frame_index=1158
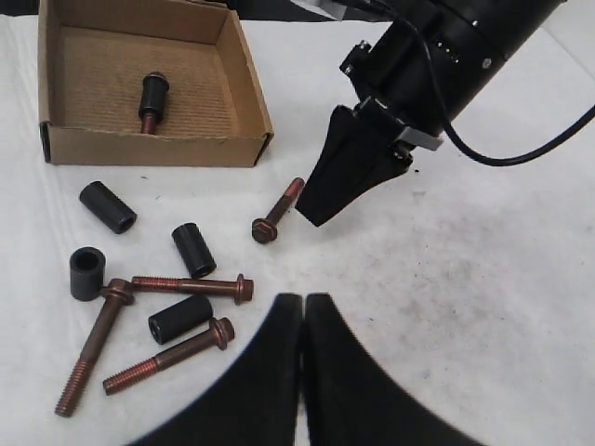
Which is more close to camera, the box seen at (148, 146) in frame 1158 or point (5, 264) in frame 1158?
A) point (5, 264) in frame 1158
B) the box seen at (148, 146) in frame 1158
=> A) point (5, 264) in frame 1158
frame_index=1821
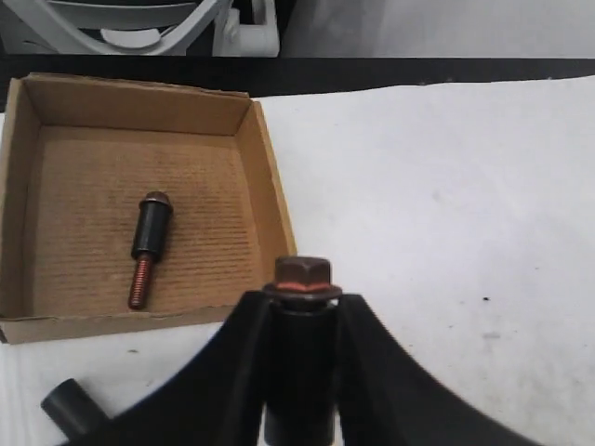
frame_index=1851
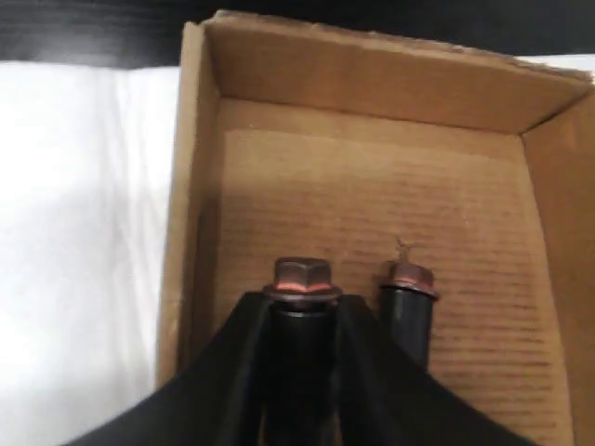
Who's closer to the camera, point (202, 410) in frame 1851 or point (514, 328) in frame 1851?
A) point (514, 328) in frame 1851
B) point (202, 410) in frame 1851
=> B) point (202, 410) in frame 1851
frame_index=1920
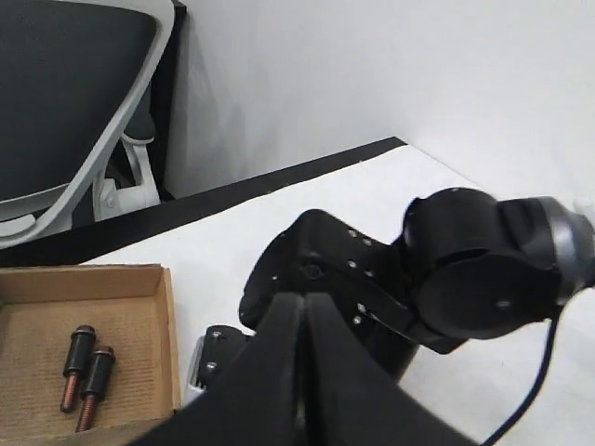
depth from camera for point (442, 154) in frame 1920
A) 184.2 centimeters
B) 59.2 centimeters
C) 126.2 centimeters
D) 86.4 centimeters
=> D) 86.4 centimeters
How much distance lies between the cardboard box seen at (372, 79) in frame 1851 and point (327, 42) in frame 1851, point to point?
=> 2.5 centimeters
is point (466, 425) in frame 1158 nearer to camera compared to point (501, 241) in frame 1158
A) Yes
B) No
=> A) Yes
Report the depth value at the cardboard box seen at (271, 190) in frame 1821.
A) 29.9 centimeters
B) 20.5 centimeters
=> A) 29.9 centimeters
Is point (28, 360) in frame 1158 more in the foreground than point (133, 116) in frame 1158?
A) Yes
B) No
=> A) Yes
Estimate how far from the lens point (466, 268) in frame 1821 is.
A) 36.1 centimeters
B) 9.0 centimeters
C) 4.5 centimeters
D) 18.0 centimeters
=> A) 36.1 centimeters
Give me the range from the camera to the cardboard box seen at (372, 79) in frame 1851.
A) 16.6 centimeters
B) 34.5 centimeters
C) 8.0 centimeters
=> A) 16.6 centimeters
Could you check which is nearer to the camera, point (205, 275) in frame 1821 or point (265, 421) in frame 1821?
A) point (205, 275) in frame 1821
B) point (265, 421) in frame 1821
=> B) point (265, 421) in frame 1821
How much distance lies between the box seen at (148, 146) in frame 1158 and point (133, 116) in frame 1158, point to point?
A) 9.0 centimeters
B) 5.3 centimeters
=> B) 5.3 centimeters
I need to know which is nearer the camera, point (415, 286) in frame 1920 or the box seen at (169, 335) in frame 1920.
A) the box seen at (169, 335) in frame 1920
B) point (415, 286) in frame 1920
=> B) point (415, 286) in frame 1920
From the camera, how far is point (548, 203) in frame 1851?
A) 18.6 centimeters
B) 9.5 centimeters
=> A) 18.6 centimeters
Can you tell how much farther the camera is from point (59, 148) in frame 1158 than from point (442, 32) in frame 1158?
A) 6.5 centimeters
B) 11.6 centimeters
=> A) 6.5 centimeters
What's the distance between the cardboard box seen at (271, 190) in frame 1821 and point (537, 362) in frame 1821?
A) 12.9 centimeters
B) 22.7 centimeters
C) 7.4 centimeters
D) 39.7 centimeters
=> B) 22.7 centimeters
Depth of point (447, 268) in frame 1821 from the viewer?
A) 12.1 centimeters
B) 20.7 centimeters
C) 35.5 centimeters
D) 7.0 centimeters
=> C) 35.5 centimeters
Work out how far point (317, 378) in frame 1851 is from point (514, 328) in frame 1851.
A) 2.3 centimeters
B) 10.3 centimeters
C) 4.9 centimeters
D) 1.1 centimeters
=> B) 10.3 centimeters
